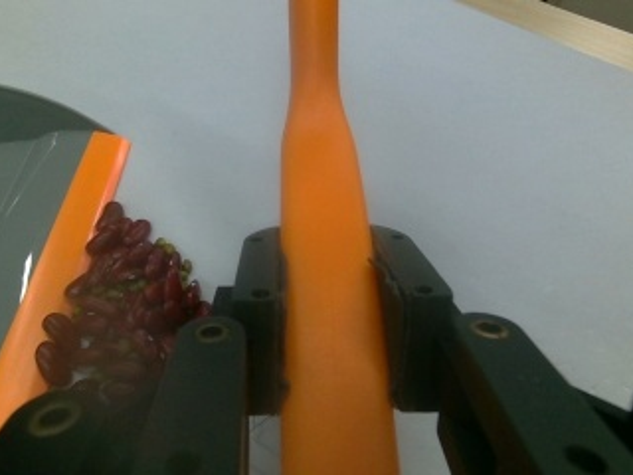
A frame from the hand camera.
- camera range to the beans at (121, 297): 15 cm
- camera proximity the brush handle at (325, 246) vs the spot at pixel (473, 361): the spot at pixel (473, 361)
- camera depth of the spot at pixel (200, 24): 26 cm
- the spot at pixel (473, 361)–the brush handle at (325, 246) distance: 4 cm
